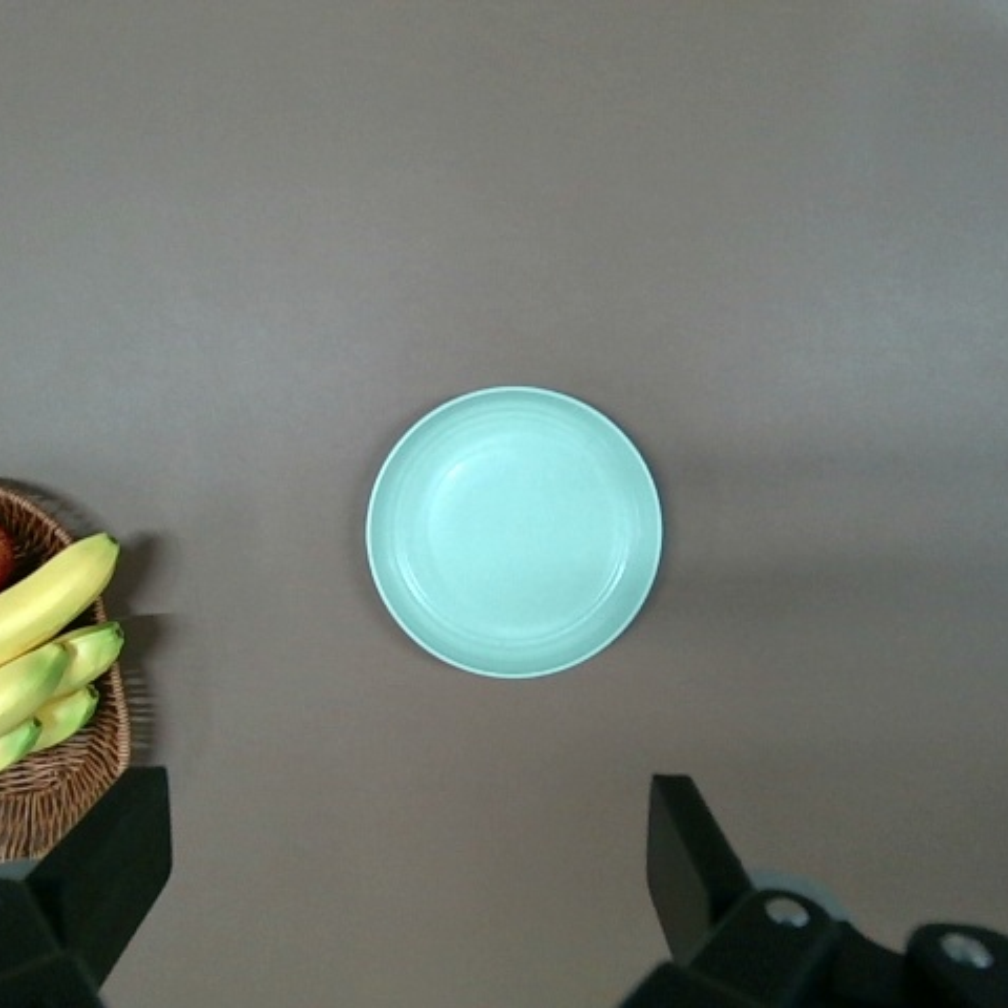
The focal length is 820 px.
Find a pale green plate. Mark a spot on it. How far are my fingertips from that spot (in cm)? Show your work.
Where the fingertips would meet: at (411, 820), depth: about 16.4 cm
Pale green plate: at (513, 513), depth: about 56.7 cm
Forward = object depth - fingertip depth = 56.7 - 16.4 = 40.3 cm
Right of the fingertips: about 4.6 cm
Down from the fingertips: about -6.2 cm
Total distance = sqrt(forward^2 + right^2 + down^2) = sqrt(40.3^2 + 4.6^2 + (-6.2)^2) = 41.0 cm
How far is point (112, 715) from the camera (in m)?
0.57
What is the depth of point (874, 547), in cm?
56.9
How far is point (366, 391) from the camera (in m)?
0.56
